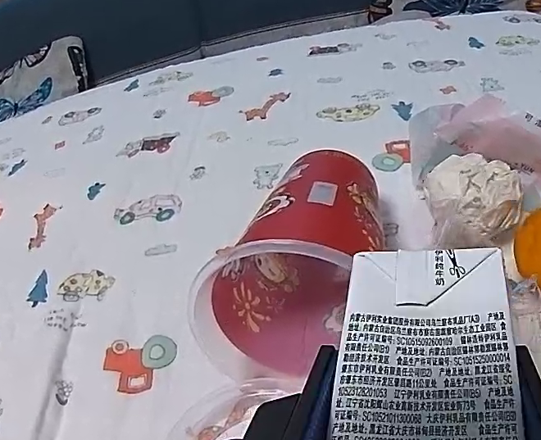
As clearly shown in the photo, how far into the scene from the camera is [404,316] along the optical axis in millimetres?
112

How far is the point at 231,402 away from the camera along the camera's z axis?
0.23 m

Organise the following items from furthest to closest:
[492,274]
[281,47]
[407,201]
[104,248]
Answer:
[281,47] > [104,248] > [407,201] > [492,274]

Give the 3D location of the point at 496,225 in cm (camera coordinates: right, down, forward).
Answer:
(11.2, 0.3, 23.4)

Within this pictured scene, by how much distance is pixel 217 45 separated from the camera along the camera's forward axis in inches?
48.03

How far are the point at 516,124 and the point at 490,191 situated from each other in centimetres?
4.1

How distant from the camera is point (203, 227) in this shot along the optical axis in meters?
0.33

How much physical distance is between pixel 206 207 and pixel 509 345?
10.51 inches

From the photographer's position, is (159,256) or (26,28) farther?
(26,28)

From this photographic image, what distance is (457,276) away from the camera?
4.63 inches

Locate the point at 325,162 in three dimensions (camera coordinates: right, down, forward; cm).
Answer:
(2.8, -2.9, 25.6)

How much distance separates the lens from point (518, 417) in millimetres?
85

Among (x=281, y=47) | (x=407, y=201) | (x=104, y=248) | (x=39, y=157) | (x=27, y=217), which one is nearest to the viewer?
(x=407, y=201)

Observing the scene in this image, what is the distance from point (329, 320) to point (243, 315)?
0.05m

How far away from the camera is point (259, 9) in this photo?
1.18 m

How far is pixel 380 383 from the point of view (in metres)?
0.10

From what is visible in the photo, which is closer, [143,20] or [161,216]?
[161,216]

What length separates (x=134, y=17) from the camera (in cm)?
118.9

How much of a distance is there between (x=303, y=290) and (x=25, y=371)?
0.18m

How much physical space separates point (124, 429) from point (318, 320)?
0.380 ft

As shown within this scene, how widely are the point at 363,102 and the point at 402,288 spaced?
318 mm

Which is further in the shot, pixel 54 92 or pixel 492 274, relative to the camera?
pixel 54 92

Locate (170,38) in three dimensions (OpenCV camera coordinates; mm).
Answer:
(-275, -448, 1213)
